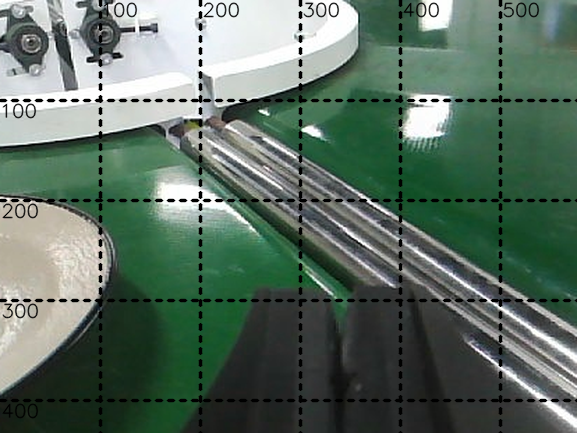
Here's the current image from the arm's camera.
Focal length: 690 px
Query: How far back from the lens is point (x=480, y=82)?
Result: About 713 mm
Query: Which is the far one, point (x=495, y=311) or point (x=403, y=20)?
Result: Point (x=403, y=20)
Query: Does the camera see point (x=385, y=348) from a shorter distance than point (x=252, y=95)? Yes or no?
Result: Yes
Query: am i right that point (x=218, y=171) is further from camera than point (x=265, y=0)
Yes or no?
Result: No
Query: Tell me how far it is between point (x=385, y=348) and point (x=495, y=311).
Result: About 293 mm
